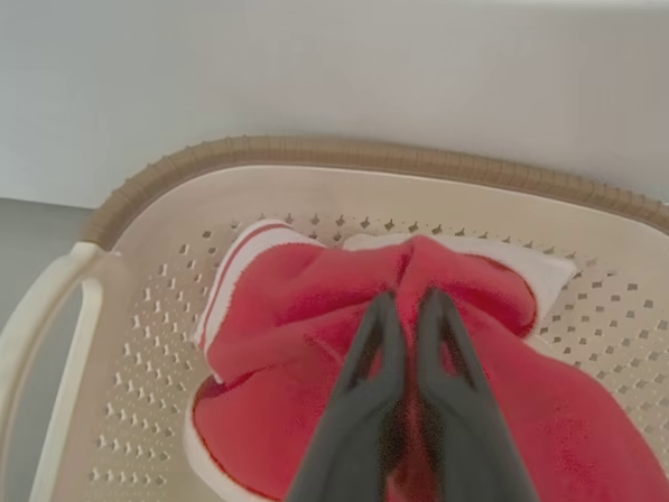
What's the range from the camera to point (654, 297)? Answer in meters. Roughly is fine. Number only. 0.23
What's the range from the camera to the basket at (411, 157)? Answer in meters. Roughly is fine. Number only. 0.23
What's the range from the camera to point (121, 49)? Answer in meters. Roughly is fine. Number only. 0.20
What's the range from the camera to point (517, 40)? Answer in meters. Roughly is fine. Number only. 0.17
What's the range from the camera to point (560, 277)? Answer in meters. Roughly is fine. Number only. 0.26
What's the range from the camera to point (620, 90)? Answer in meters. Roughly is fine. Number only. 0.19
